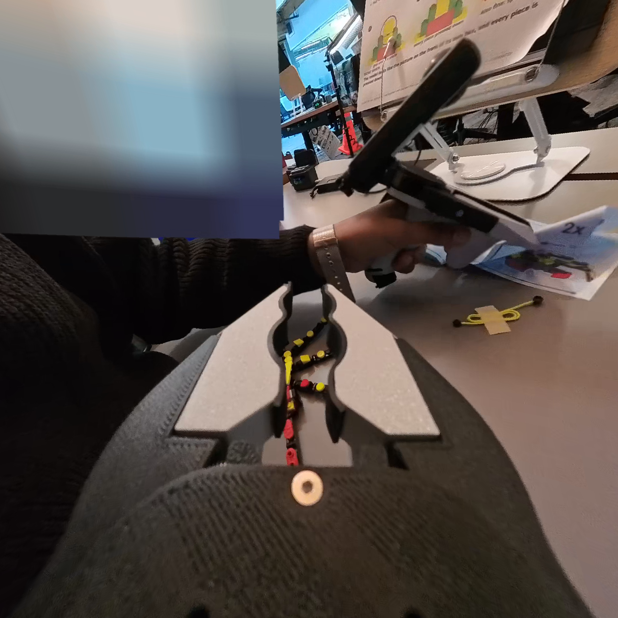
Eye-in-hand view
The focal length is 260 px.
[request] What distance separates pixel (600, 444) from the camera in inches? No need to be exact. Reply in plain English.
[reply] Depth: 6 inches.
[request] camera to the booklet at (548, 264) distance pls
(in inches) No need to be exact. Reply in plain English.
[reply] It's roughly 10 inches from the lens.
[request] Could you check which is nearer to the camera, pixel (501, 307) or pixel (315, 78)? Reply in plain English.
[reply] That's pixel (501, 307).
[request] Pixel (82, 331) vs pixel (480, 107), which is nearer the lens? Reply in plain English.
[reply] Pixel (82, 331) is nearer the lens.
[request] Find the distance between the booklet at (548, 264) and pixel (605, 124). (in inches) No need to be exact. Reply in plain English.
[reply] About 99 inches apart.
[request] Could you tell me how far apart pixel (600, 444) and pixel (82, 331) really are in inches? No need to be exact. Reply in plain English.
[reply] It comes to 15 inches.
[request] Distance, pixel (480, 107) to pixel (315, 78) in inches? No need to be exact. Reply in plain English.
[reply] Looks like 229 inches.
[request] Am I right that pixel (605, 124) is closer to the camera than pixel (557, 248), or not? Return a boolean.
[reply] False
